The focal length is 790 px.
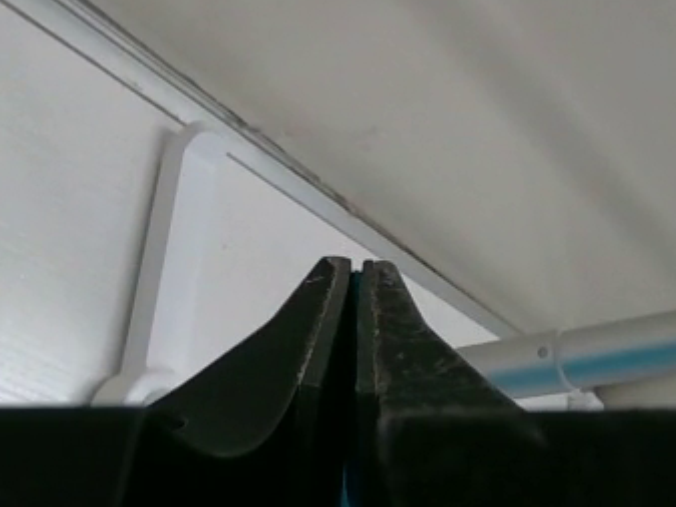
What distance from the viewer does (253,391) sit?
0.282ft

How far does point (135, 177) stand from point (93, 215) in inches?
1.60

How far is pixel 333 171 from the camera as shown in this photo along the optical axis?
630mm

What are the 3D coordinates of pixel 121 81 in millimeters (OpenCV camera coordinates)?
(-135, -108, 491)

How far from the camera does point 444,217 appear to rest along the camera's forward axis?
67.5 centimetres

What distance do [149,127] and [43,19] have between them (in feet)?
0.290

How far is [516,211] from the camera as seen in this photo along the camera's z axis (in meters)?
0.659

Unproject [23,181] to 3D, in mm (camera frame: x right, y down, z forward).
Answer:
(-167, -39, 423)

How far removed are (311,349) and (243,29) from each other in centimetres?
43.3

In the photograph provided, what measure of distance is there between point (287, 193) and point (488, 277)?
0.262m

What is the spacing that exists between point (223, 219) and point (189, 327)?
0.092 meters

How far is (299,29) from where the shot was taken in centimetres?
49.4

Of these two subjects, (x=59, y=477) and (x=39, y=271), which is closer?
(x=59, y=477)

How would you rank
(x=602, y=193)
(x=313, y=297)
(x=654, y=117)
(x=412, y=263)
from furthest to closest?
(x=412, y=263) → (x=602, y=193) → (x=654, y=117) → (x=313, y=297)

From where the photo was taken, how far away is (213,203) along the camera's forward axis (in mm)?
524

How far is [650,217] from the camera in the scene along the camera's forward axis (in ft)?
2.127

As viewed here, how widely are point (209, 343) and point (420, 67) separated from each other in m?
0.224

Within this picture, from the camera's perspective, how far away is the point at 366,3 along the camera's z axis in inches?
18.41

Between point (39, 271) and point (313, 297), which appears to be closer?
point (313, 297)

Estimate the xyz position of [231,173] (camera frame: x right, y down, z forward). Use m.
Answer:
(-0.073, -0.056, 0.546)

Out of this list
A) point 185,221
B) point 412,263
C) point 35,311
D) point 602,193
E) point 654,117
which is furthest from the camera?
point 412,263

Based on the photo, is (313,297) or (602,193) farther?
(602,193)

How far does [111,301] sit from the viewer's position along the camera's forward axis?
17.70 inches
